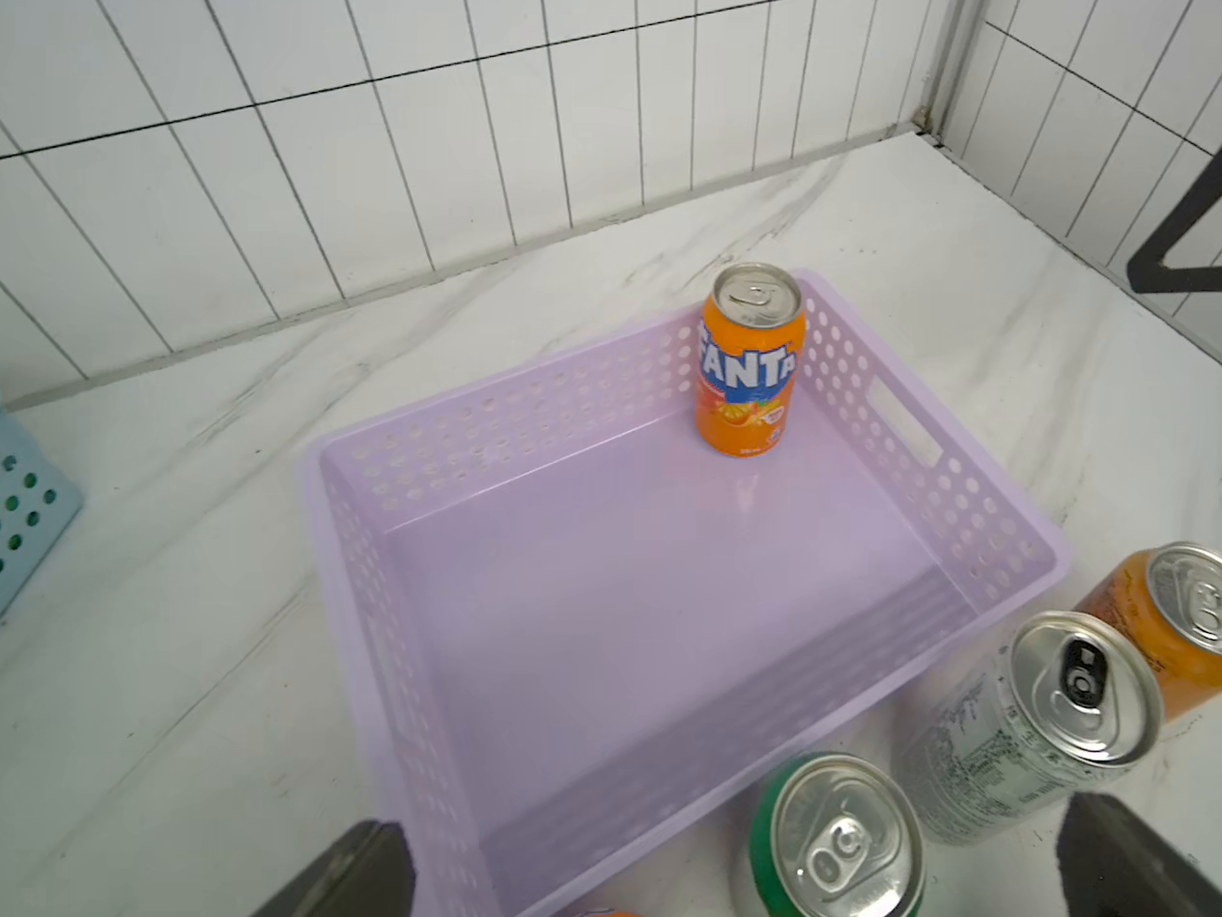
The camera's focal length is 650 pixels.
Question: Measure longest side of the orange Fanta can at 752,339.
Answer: Approx. 0.118 m

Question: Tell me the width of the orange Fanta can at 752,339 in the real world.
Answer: Approx. 0.057 m

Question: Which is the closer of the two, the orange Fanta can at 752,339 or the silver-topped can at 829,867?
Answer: The silver-topped can

